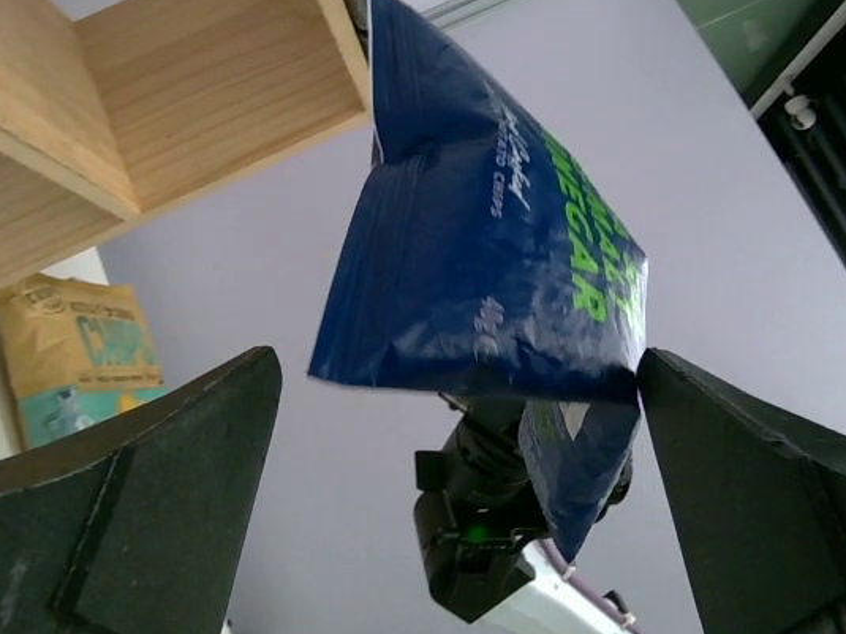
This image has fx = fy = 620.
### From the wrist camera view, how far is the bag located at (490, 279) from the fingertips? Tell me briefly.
Measured from the fingertips, the bag located at (490, 279) is 0.034 metres away.

